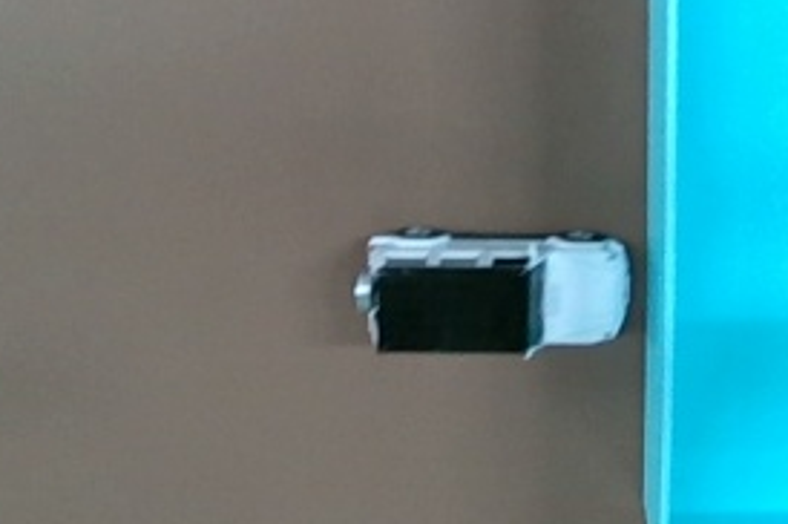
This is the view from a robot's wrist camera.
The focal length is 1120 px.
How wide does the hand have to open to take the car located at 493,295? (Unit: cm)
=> I'd say 5.0 cm.
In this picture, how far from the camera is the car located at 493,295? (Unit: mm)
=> The car located at 493,295 sits about 461 mm away.
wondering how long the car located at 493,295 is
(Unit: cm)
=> Roughly 11.9 cm at its longest.
